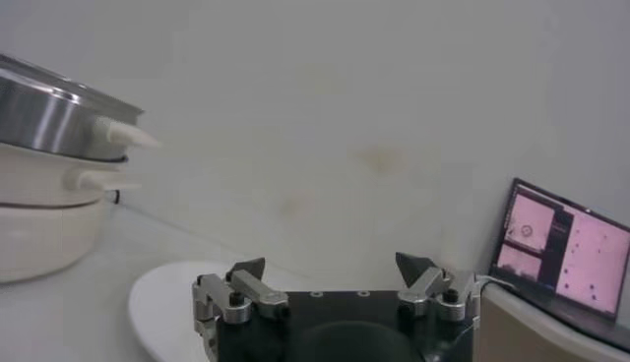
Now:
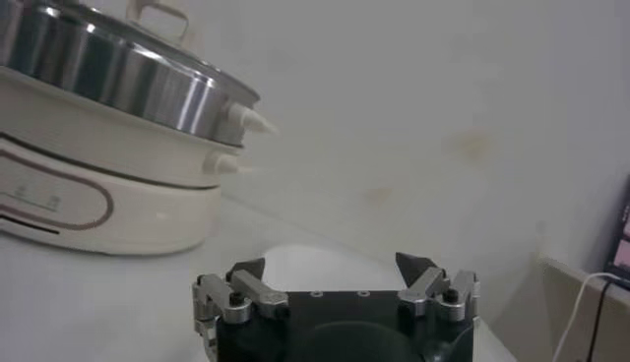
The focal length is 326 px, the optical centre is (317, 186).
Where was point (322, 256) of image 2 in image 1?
[222, 270]
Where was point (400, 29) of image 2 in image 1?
[310, 46]
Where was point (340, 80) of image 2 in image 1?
[252, 93]
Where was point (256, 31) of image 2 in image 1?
[166, 40]
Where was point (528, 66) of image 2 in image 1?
[425, 88]
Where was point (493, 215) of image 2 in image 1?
[398, 224]
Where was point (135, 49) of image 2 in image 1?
out of view
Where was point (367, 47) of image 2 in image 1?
[279, 62]
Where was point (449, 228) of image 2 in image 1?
[358, 237]
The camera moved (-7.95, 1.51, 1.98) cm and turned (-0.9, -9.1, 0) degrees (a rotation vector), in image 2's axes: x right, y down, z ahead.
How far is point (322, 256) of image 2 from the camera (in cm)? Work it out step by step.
Same point in image 1: (222, 270)
Lens distortion: small
Without the rotation = (222, 270) rotated by (0.9, 9.1, 0) degrees = (276, 262)
Parallax in x = 276 − 322 = -46 px
Pixels from centre = 276 − 317 = -41 px
Depth = (focal length × move right − pixels from centre × move ahead) ÷ parallax = (326 × (-7.95) − (-41) × 1.98) ÷ (-46) = (-2591.7 − (-81.18)) ÷ (-46) = -2510.52 ÷ (-46) = 54.6 cm
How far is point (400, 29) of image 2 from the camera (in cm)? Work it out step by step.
Same point in image 1: (310, 46)
Lens distortion: small
Without the rotation = (310, 46) rotated by (0.9, 9.1, 0) degrees = (362, 39)
Parallax in x = 362 − 400 = -38 px
Pixels from centre = 362 − 317 = 45 px
Depth = (focal length × move right − pixels from centre × move ahead) ÷ parallax = (326 × (-7.95) − 45 × 1.98) ÷ (-38) = (-2591.7 − 89.1) ÷ (-38) = -2680.8 ÷ (-38) = 70.5 cm
